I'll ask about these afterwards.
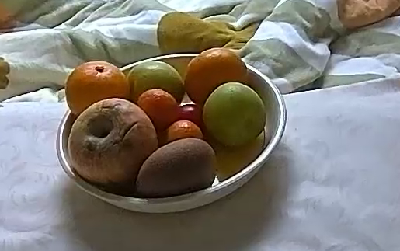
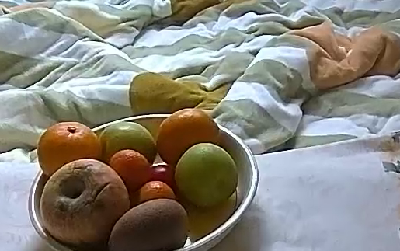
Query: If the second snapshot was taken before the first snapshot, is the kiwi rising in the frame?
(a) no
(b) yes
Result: (b)
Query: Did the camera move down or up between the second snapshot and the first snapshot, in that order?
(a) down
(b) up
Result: (a)
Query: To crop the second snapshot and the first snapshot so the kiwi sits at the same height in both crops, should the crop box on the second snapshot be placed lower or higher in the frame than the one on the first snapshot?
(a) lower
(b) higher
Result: (a)
